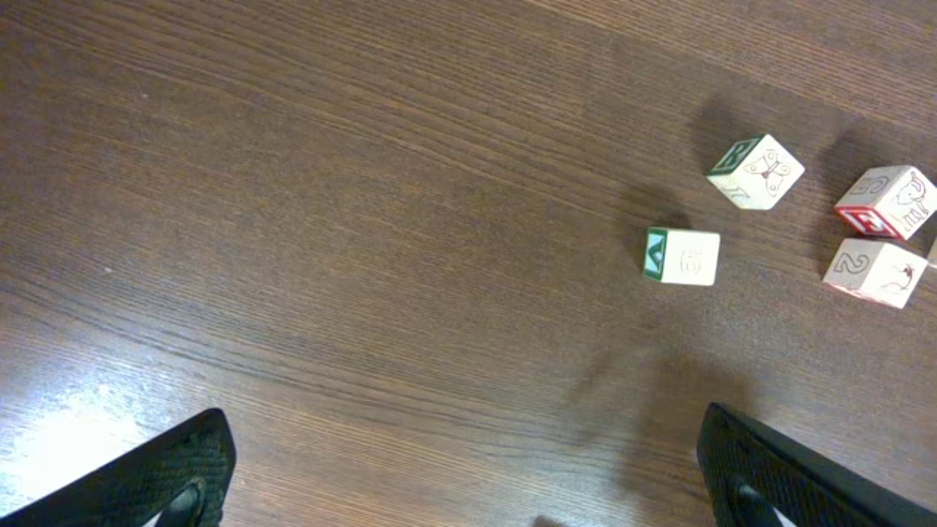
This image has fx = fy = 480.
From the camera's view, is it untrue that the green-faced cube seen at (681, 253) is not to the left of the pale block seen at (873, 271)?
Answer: yes
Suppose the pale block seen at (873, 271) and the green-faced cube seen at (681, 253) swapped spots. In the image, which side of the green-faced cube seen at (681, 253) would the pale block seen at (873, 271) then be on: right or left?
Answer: left
